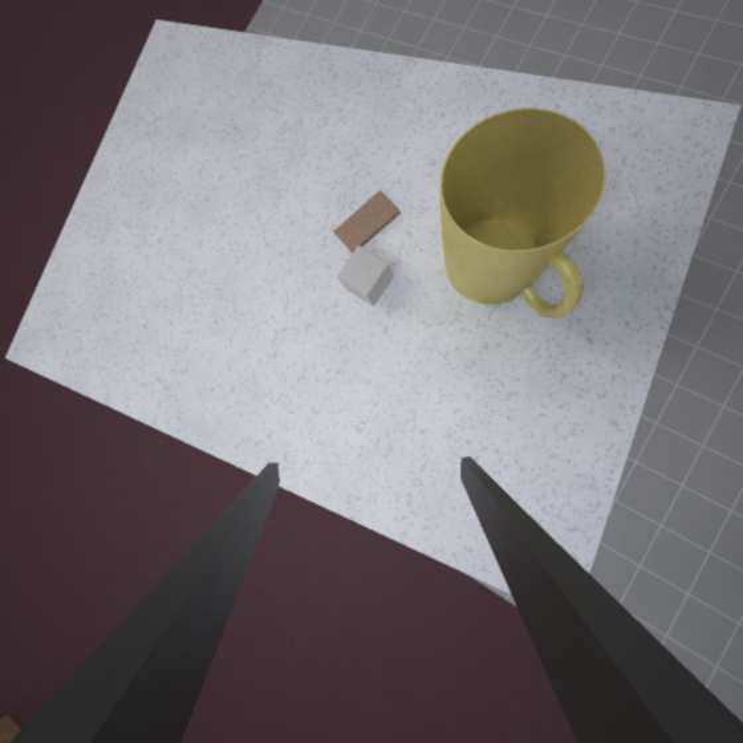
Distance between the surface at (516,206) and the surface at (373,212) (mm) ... 122 mm
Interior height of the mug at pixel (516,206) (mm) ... 105 mm
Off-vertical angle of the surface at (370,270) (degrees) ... 90 deg
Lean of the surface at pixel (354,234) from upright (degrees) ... 90 deg
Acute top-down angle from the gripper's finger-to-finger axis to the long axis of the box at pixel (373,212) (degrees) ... 38 deg
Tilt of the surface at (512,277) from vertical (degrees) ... 3 deg
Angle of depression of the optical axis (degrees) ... 77 deg
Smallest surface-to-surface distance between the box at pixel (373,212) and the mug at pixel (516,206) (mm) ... 54 mm
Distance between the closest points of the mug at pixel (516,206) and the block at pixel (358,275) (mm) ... 44 mm
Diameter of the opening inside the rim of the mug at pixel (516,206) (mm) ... 86 mm
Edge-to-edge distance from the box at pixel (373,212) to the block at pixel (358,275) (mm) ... 12 mm
